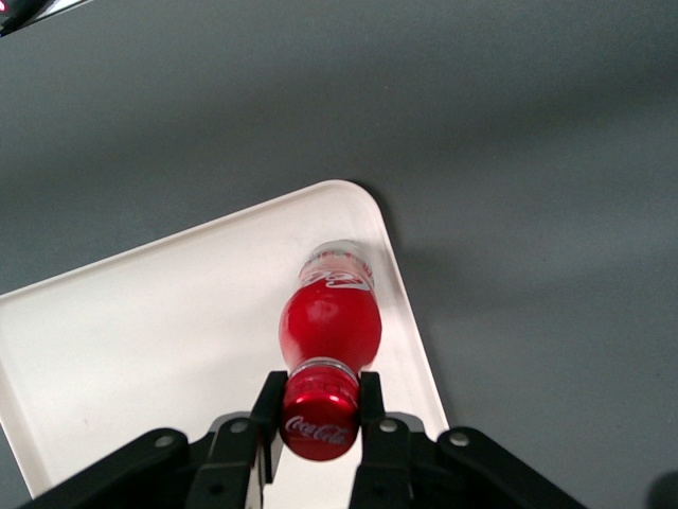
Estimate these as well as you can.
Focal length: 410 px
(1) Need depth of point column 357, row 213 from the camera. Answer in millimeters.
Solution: Its depth is about 302 mm.
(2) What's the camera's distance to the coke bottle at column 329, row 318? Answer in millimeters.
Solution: Somewhere near 164 mm.
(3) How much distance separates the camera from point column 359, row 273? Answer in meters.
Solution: It's roughly 0.212 m from the lens.
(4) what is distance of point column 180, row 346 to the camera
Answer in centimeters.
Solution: The camera is 33.0 cm from point column 180, row 346.
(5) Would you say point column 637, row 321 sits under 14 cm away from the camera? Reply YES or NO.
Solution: NO.
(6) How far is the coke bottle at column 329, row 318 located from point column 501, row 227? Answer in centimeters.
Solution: Around 18.1 cm.
